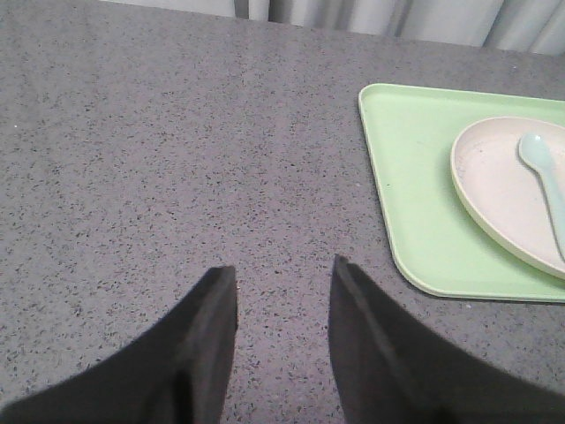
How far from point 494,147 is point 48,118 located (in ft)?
1.434

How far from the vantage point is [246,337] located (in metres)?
0.287

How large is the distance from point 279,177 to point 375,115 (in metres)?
0.148

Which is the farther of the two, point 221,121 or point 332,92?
point 332,92

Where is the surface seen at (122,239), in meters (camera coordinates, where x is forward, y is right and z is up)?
(0.326, -0.121, -0.036)

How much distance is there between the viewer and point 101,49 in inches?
19.27

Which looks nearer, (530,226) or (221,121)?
(530,226)

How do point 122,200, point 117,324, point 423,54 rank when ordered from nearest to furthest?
1. point 117,324
2. point 122,200
3. point 423,54

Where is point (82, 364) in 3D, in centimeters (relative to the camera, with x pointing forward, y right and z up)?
(26.4, -12.1, -10.4)

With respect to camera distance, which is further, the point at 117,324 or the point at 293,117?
the point at 293,117

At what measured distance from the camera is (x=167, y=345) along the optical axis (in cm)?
7.6

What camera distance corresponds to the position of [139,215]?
343 mm

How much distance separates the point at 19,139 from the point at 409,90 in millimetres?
397

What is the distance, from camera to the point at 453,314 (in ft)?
1.046

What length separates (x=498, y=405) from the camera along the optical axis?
0.191 ft

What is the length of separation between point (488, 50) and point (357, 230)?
40.7 cm

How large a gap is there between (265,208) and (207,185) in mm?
54

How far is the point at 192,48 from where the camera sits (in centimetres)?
51.8

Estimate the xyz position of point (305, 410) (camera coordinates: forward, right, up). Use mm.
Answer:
(262, 13, -131)

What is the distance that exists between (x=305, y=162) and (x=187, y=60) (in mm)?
200

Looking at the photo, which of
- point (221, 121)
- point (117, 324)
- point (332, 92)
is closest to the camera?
point (117, 324)

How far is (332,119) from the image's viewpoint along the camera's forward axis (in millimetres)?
459

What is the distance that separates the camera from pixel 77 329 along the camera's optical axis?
0.911 feet
